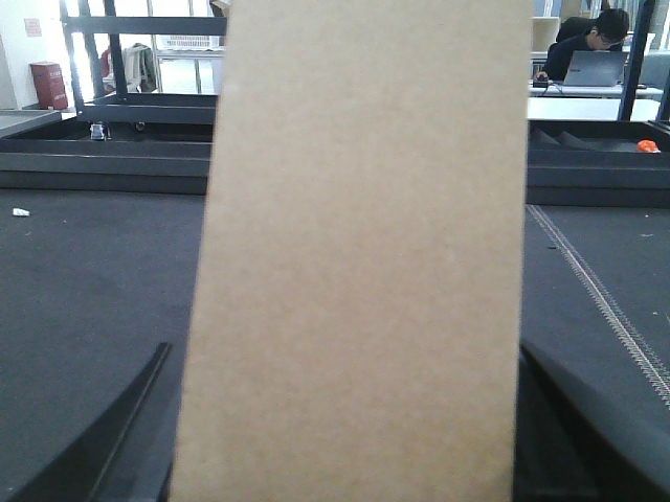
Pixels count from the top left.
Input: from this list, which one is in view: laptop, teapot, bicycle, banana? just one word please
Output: laptop
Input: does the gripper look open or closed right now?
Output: it looks open, with its dark fingers well apart.
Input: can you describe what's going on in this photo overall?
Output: a big plain brown object fills the middle of the view, in front of a dark flat surface with a seam running along the right side. behind that there's a dark frame, and someone in dark clothes is leaning over a desk at the top right.
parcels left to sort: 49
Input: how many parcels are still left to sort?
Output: there are 49 parcels left to sort.
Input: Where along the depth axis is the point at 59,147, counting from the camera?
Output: 128.0 centimeters
